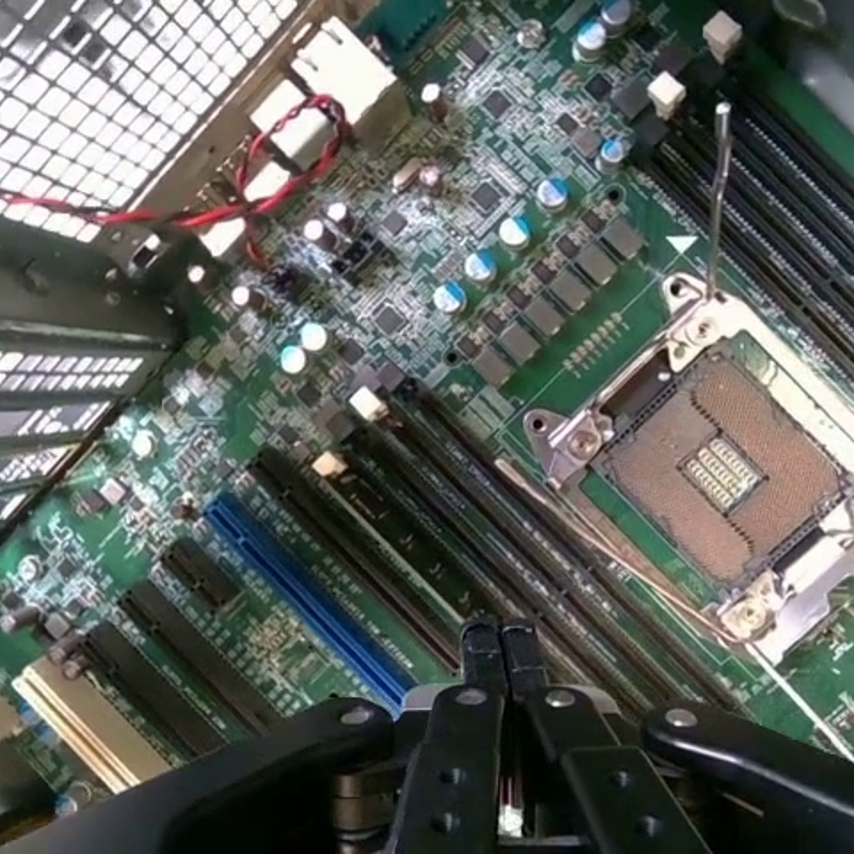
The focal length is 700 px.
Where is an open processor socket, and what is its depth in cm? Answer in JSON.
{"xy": [732, 456], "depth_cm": 20.3}
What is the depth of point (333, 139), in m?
0.193
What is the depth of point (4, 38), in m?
0.118
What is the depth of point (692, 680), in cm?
20.5
